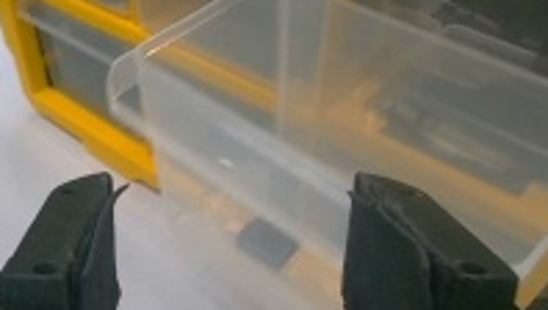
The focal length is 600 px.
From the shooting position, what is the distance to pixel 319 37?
0.22m

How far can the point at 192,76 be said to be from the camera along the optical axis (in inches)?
7.86

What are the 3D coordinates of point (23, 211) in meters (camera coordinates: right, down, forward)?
(-0.168, 0.038, 0.383)

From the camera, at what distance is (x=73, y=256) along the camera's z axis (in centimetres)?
7.5

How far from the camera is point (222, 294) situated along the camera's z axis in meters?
0.34

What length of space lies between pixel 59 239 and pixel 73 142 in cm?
38.2

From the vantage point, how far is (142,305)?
1.099 ft

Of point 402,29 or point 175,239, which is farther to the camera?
point 175,239

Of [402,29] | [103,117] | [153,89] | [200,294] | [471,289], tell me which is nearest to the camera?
[471,289]

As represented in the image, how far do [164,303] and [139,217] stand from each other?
0.235 feet

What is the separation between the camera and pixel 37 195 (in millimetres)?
396

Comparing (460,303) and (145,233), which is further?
(145,233)

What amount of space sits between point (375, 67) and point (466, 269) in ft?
0.44

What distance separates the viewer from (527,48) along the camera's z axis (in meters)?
0.23

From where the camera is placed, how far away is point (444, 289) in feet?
0.26

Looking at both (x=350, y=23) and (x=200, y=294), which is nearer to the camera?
(x=350, y=23)

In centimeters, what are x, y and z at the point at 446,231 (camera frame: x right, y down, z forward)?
(2.4, 1.1, 8.8)

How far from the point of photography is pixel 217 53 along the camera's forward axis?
8.07 inches

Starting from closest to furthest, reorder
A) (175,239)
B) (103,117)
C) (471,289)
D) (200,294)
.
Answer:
(471,289)
(200,294)
(175,239)
(103,117)

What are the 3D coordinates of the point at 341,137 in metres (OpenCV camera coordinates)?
(0.025, -0.006, 0.236)

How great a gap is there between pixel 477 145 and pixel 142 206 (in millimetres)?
250
